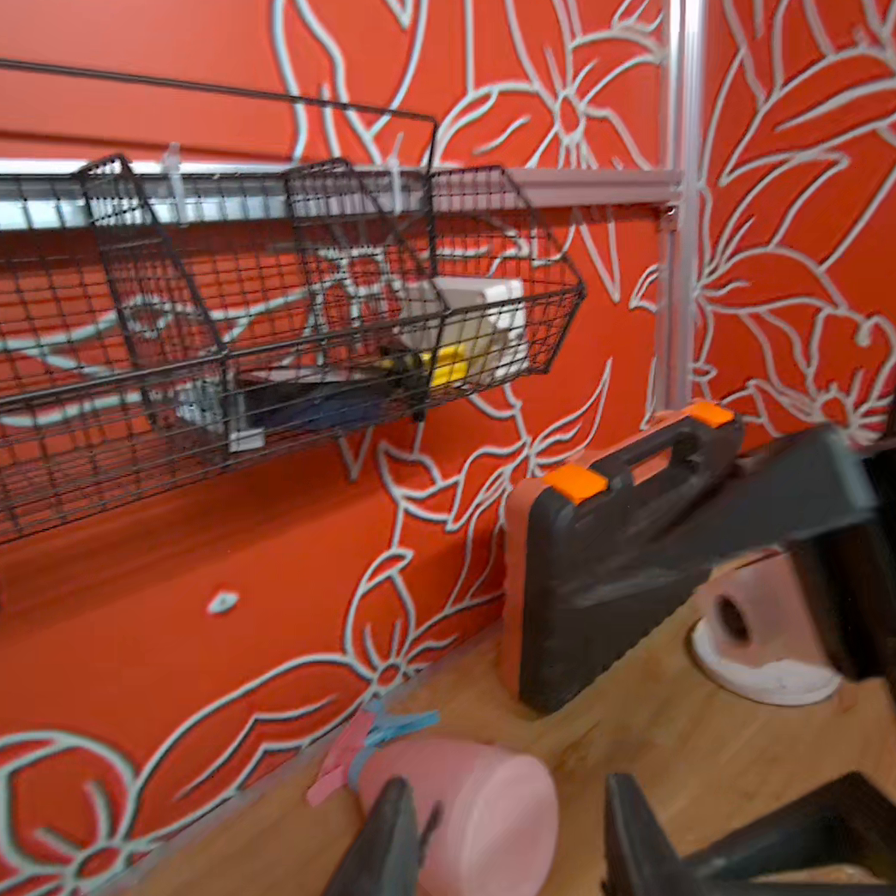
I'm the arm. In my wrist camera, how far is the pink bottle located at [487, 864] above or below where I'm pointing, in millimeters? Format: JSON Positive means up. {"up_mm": -224}
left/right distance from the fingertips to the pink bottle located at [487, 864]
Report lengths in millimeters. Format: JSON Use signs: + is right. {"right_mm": -13}
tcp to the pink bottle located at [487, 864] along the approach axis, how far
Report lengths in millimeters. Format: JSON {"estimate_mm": 124}
